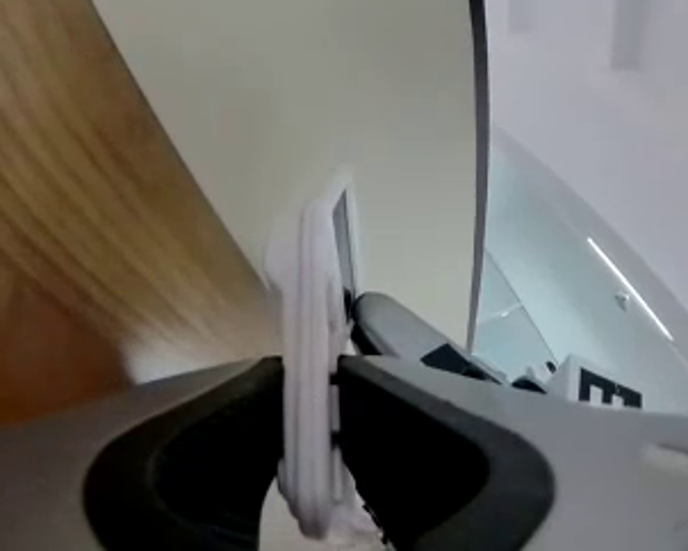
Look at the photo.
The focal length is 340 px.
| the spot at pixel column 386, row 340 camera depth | 0.193 m |
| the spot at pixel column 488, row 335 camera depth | 3.457 m |
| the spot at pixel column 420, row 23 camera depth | 0.200 m |
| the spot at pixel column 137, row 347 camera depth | 0.150 m |
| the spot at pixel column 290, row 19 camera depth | 0.180 m |
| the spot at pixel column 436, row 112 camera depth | 0.260 m |
